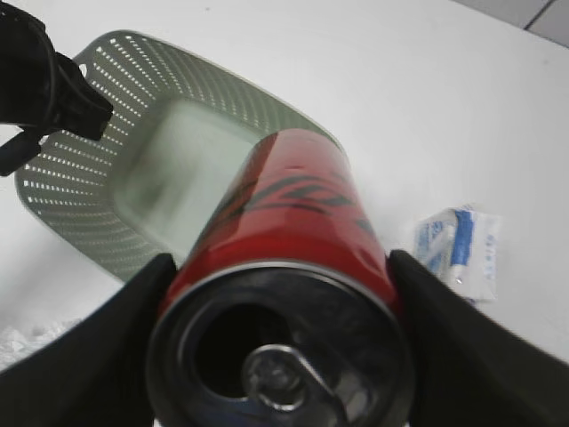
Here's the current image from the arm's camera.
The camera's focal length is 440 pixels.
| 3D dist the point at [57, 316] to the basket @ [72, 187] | 13.3 cm |
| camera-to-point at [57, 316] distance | 42.1 cm |
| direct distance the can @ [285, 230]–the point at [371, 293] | 2.2 cm |
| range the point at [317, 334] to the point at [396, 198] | 34.3 cm |
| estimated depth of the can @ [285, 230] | 9.3 cm |
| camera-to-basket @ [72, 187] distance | 38.2 cm |
